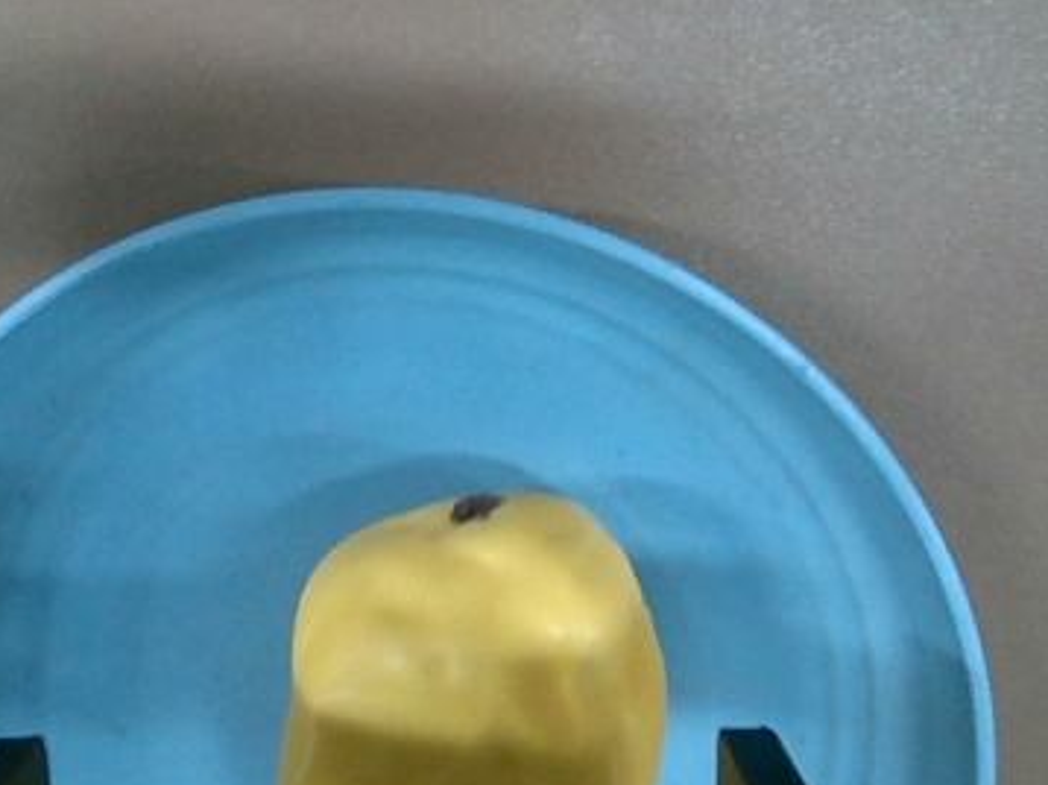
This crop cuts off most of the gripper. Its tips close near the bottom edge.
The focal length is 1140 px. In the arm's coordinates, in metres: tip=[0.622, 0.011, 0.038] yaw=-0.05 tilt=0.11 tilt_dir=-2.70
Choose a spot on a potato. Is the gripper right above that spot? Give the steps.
Potato: pixel (469, 765)
Spot straight below the gripper: (386, 760)
Error right in the image ≈ 0.013 m
Error up in the image ≈ 0.004 m
Image right, in the arm's axes = (cos(yaw), sin(yaw)) = (cos(-0.05), sin(-0.05)) = (0.999, -0.050)
Image up, in the arm's axes = (-sin(yaw), cos(yaw)) = (0.050, 0.999)
Move = error right × image right + error up × image up = 0.013 × (0.999, -0.050) + 0.004 × (0.050, 0.999) = (0.013, 0.003) m
Target = tip + move = (0.622, 0.011) + (0.013, 0.003) = (0.635, 0.014) m
Distance to move = √(0.013² + 0.003²) = 0.013 m
Lined up (within 0.02 m)? 0.013 < 0.02, so yes
